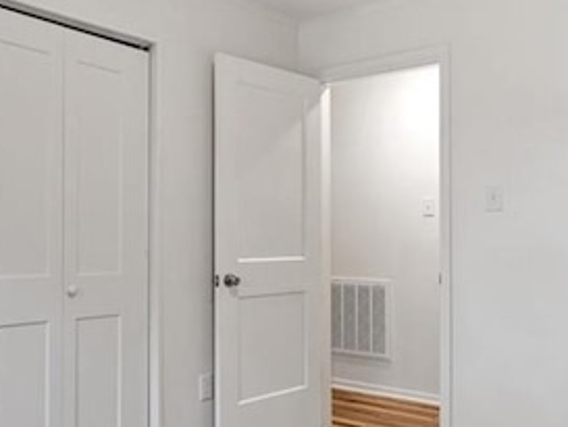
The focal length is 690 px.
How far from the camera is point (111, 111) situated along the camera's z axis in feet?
9.63

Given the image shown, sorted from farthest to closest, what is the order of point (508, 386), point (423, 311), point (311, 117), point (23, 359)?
point (423, 311) → point (311, 117) → point (508, 386) → point (23, 359)

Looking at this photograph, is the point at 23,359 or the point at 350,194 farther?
the point at 350,194

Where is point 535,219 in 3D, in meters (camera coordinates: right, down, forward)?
(1.13, 0.03, 3.09)

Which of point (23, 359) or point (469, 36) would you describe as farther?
point (469, 36)

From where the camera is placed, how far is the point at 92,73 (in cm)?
287

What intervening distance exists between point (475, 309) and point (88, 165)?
6.17 ft

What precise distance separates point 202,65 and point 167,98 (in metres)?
0.30

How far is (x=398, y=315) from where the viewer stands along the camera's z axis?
4767 mm

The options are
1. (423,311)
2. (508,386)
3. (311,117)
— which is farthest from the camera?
(423,311)

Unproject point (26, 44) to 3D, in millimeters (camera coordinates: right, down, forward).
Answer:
(-978, -638, 2628)

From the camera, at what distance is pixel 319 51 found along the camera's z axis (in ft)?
12.9

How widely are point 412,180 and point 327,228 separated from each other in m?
1.08

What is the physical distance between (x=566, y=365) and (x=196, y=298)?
5.56 feet

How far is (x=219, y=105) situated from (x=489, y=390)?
6.08ft

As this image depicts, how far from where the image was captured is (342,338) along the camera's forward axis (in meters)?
5.01

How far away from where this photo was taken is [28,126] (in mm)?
2624

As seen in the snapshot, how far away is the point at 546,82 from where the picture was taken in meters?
3.08

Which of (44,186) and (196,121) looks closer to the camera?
(44,186)

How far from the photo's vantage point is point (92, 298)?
2835 millimetres

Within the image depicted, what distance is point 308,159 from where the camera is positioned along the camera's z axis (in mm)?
3774

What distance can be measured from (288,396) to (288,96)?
62.2 inches

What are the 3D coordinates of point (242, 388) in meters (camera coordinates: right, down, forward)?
(-0.20, 0.85, 3.35)
